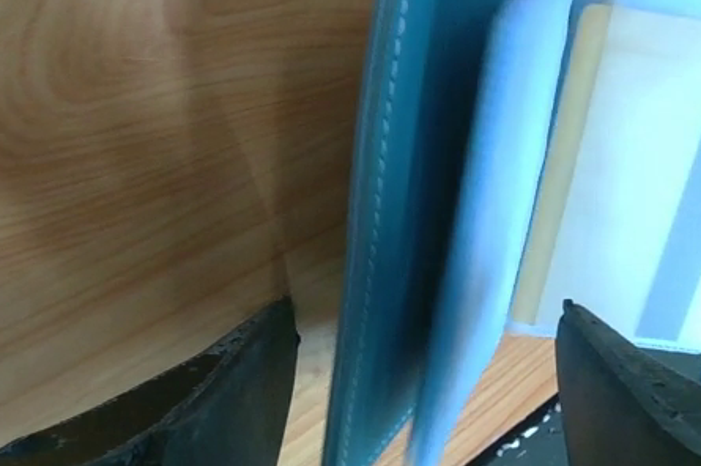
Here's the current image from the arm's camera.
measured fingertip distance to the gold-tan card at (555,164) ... 4.8 centimeters.
